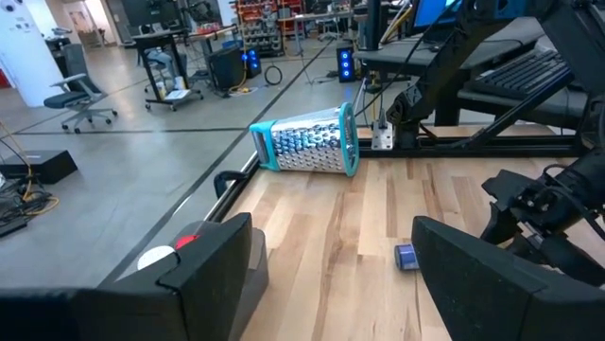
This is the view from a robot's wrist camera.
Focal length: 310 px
### distance camera the surface at (x=571, y=195)
0.4 m

### Tell me the distance from the viewpoint to the table located at (x=331, y=285).
0.4 m

### What's the distance to the surface at (x=79, y=45) from the camera position?
3.6 m

### In this picture, how far from the camera is the surface at (x=224, y=139)?
3.1 m

### Check if the surface at (x=198, y=208) is closer to camera than the surface at (x=215, y=153).
yes

### Of the surface at (x=229, y=157) and the surface at (x=555, y=63), which sits deeper in the scene?
the surface at (x=229, y=157)

